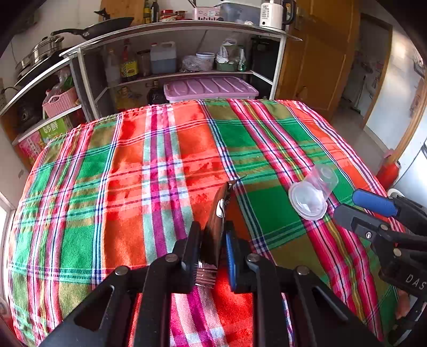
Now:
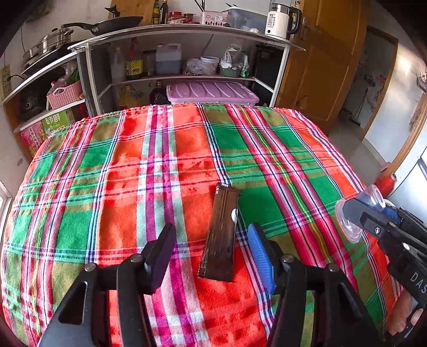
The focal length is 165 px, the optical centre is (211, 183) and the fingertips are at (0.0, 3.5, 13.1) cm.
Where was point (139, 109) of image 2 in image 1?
[137, 110]
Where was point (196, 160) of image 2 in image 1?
[203, 161]
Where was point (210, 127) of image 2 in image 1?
[215, 124]
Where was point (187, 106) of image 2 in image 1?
[188, 103]
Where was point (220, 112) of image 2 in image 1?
[223, 108]
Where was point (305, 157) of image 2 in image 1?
[316, 151]
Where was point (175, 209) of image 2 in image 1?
[185, 219]
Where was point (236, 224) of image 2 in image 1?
[252, 230]
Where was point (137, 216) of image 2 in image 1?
[144, 229]
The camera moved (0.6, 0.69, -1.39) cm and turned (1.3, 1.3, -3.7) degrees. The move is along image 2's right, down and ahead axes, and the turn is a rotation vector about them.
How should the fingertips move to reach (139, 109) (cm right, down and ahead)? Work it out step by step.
In image 1: (137, 110)
Lens distortion: too large to triangulate
Depth ≈ 24.3 cm
Right of the camera ≈ -12.2 cm
Down from the camera ≈ -12.8 cm
Offset = (right, down, depth) − fingertips = (-12.2, -12.8, 24.3) − (0.0, 3.5, 13.1) = (-12.2, -16.3, 11.2) cm
Between the fingers? no
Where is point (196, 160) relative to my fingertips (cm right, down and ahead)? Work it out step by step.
In image 1: (203, 161)
Lens distortion: small
Without the rotation = (203, 161) rotated by (-1.3, -1.3, 3.7) degrees = (201, 164)
Shift in x = 201 − 196 = 5 px, too small to triangulate
Depth ≈ 18.4 cm
Right of the camera = (x − centre x) × depth ÷ focal length = (196 − 211) × 18.4 ÷ 165 = -1.7 cm
Down from the camera = (y − centre y) × depth ÷ focal length = (160 − 183) × 18.4 ÷ 165 = -2.6 cm
Offset = (right, down, depth) − fingertips = (-1.7, -2.6, 18.4) − (0.0, 3.5, 13.1) = (-1.7, -6.1, 5.3) cm
Between the fingers? no
